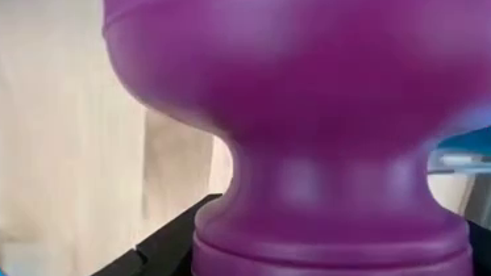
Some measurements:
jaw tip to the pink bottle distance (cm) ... 6.4
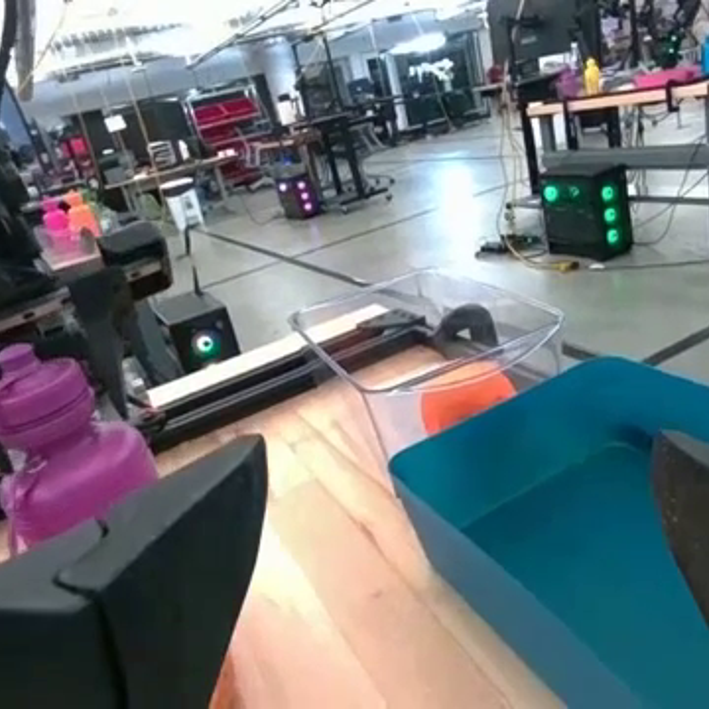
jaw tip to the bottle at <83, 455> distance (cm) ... 26.9
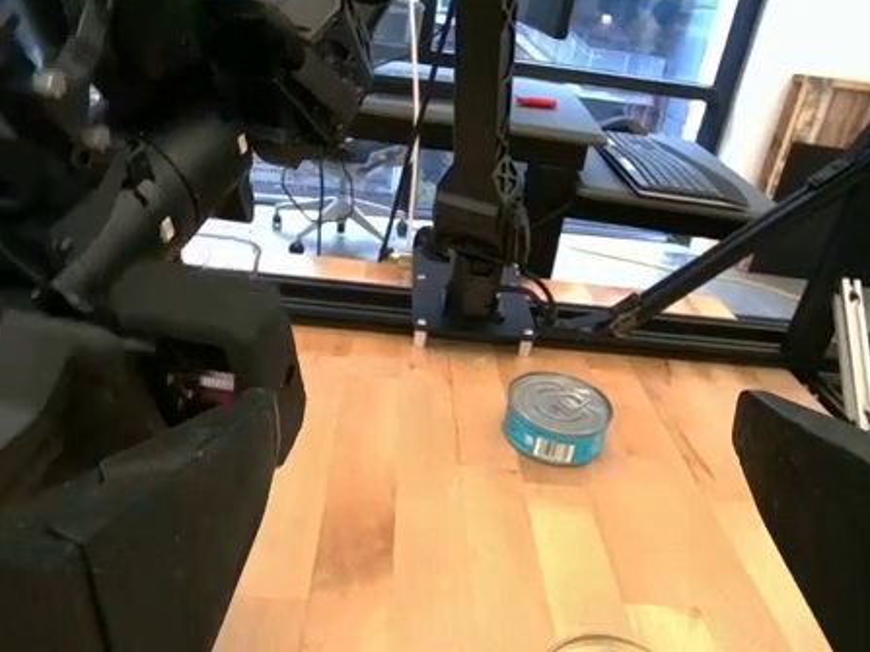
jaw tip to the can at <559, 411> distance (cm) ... 41.8
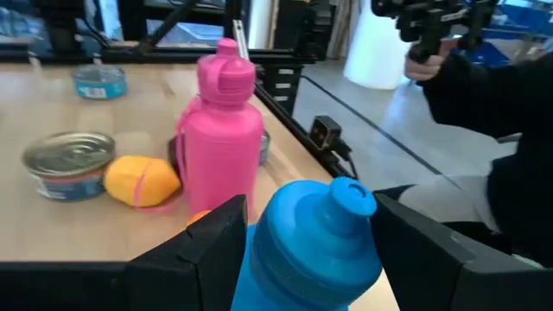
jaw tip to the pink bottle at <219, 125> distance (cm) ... 13.6
